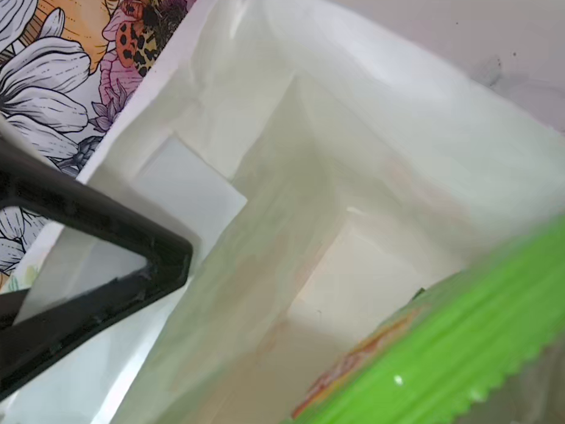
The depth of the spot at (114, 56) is 22.6 inches.
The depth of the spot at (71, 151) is 22.2 inches.
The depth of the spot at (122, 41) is 22.7 inches.
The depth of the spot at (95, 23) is 21.1 inches.
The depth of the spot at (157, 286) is 4.9 inches.
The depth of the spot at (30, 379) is 3.7 inches.
